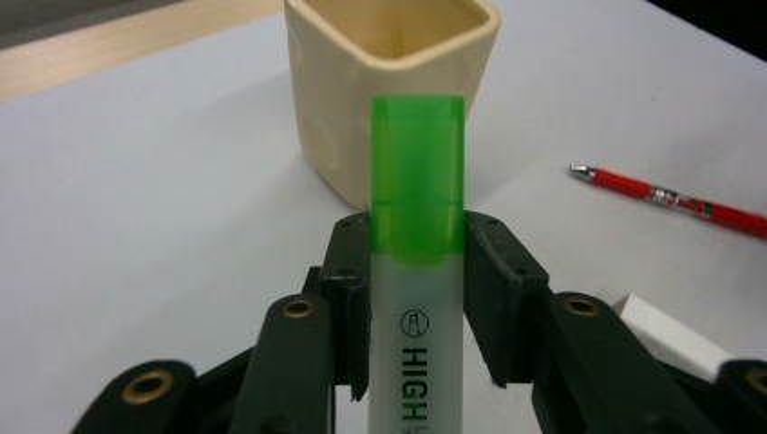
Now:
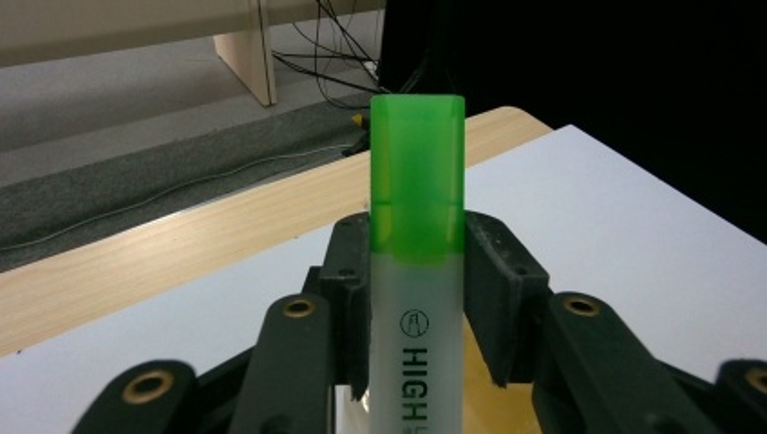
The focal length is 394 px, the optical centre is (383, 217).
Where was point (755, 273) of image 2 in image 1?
[676, 44]
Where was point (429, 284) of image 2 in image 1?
moved
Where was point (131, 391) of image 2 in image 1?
on the gripper
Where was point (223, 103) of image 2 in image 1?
out of view
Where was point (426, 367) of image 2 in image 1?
moved
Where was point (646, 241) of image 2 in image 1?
[583, 23]
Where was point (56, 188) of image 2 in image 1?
out of view
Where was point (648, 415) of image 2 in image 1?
on the gripper
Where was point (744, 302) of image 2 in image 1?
[663, 64]
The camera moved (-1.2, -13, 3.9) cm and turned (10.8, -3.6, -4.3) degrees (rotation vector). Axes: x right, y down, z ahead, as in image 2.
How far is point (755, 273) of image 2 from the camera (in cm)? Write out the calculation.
Same point in image 1: (676, 44)
Lens distortion: small
With the camera's turn undone = (676, 44) rotated by (-10.8, 3.6, 4.3) degrees = (707, 143)
Parallax in y = 143 - 273 = -130 px
Pixels from centre = 143 - 217 = -74 px
Depth = (focal length * move down - pixels from centre * move ahead) / parallax = (394 * (-13) - (-74) * 3.9) / (-130) = (-5122 - (-288.6)) / (-130) = -4833.4 / (-130) = 37.2 cm
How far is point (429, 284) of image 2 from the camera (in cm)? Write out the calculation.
Same point in image 1: it moved, so can't triangulate
Depth: about 8.7 cm
